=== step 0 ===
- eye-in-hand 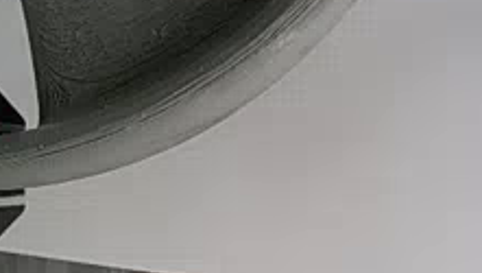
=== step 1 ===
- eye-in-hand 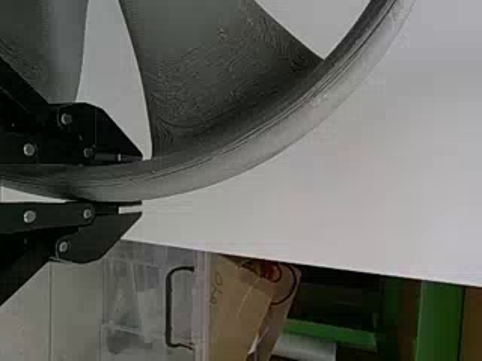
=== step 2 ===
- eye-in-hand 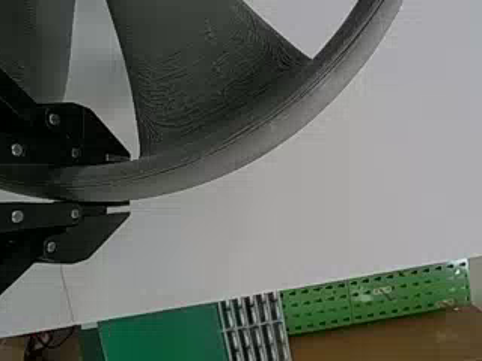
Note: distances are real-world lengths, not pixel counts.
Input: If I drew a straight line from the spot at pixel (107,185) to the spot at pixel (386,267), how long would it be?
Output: Straight line: 35.7 cm.
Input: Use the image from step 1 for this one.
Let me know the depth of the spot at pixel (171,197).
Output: Maybe 44.7 cm.
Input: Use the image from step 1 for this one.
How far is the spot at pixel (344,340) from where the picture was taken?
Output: Looks like 113.0 cm.
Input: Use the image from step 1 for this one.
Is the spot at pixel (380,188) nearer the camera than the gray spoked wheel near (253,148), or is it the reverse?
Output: The gray spoked wheel near (253,148) sits closer.
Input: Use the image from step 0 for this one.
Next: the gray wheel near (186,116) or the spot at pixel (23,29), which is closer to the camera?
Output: the gray wheel near (186,116)
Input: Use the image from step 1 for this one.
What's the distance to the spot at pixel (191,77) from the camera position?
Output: 14.5 cm or so.
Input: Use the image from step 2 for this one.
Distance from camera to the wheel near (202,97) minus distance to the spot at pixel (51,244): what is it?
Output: Close to 2.8 cm.
